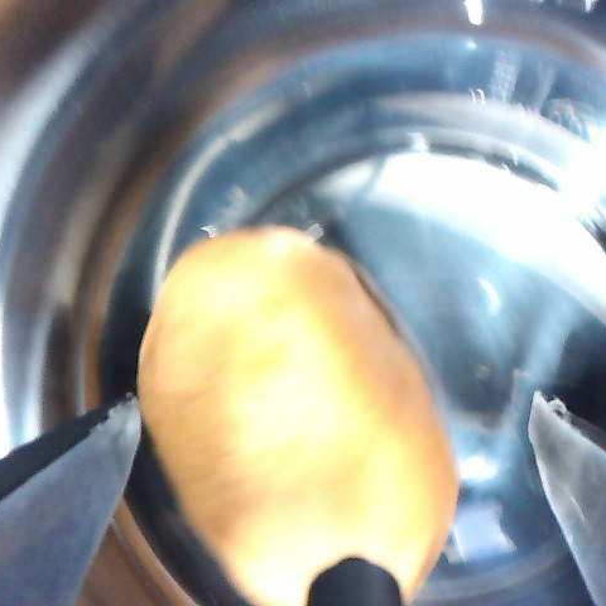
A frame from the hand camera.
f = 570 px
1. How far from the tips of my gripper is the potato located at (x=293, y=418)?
Approximately 3.6 cm.
